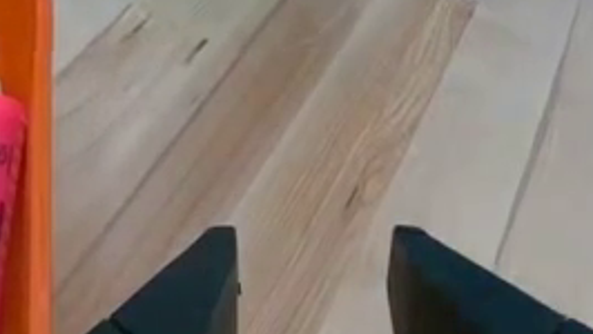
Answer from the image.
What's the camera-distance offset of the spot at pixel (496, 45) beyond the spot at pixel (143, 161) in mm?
72 millimeters
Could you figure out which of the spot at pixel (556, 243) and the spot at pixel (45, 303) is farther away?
The spot at pixel (556, 243)
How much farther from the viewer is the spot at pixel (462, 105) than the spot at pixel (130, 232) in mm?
64 millimeters
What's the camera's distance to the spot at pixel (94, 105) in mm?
266 millimeters
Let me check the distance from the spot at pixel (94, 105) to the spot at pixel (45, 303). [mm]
121 millimeters
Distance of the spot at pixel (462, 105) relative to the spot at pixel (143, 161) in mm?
133 millimeters
